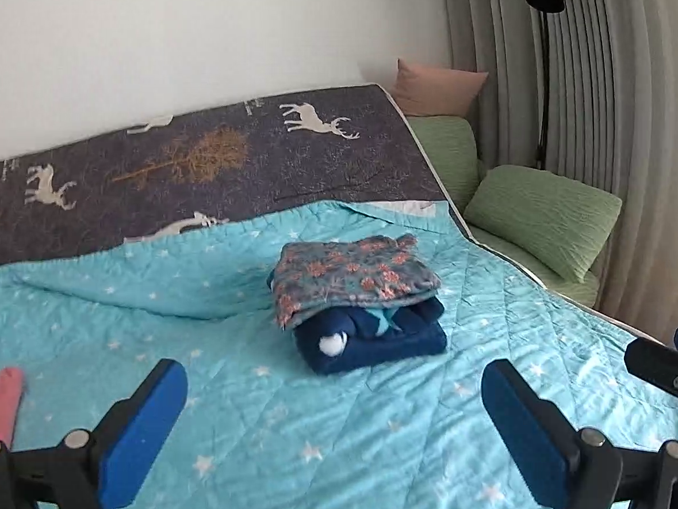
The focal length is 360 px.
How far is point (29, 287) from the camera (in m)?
0.668
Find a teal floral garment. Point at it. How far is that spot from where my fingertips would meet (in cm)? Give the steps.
Where the fingertips would meet: pixel (333, 357), depth ≈ 13.1 cm
Teal floral garment: pixel (371, 272), depth ≈ 45.6 cm
Ahead = object depth - fingertip depth = 45.6 - 13.1 = 32.5 cm
Right of the fingertips ≈ 4.8 cm
Down from the fingertips ≈ -2.5 cm
Straight-line distance = √(ahead² + right² + down²) = √(32.5² + 4.8² + (-2.5)²) = 32.9 cm
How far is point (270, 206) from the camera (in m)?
0.962
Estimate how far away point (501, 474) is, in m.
0.261
